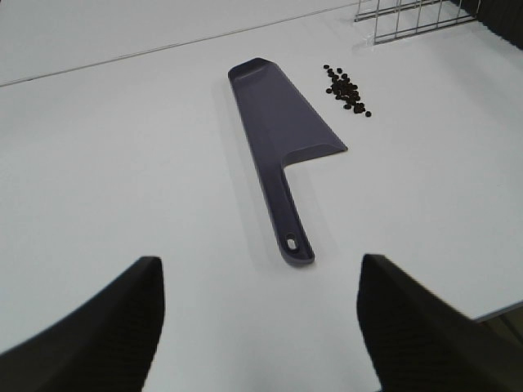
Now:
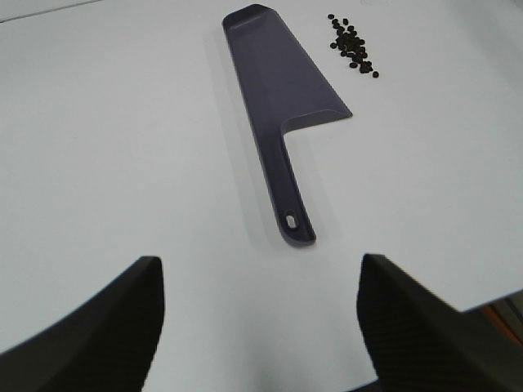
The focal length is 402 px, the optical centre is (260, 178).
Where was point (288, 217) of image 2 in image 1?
[288, 240]
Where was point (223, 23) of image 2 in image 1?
[229, 75]
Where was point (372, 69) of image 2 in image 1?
[364, 110]
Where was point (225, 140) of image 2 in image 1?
[230, 173]
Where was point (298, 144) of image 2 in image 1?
[298, 175]
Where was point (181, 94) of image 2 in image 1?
[191, 135]
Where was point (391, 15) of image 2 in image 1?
[380, 64]
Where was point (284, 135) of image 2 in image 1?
[285, 168]
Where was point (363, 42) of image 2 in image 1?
[356, 87]
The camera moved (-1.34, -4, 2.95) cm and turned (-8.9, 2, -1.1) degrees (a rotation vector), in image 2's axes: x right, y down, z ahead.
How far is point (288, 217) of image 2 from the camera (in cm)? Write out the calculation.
In image 1: (288, 240)
Lens distortion: small
Without the rotation = (288, 240) rotated by (8.9, -2, 1.1) degrees = (273, 177)
Shift in y = 177 - 217 = -40 px
Pixels from centre = 177 - 178 = -1 px
Depth = (focal length · move down - pixels from centre · move ahead) / shift = (402 · (-4) - (-1) · 2.95) / (-40) = (-1608 - (-2.95)) / (-40) = -1605.05 / (-40) = 40.1 cm
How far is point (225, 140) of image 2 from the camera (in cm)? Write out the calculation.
In image 1: (230, 173)
Lens distortion: small
Without the rotation = (230, 173) rotated by (8.9, -2, 1.1) degrees = (216, 109)
Shift in y = 109 - 140 = -31 px
Pixels from centre = 109 - 178 = -69 px
Depth = (focal length · move down - pixels from centre · move ahead) / shift = (402 · (-4) - (-69) · 2.95) / (-31) = (-1608 - (-203.55)) / (-31) = -1404.45 / (-31) = 45.3 cm
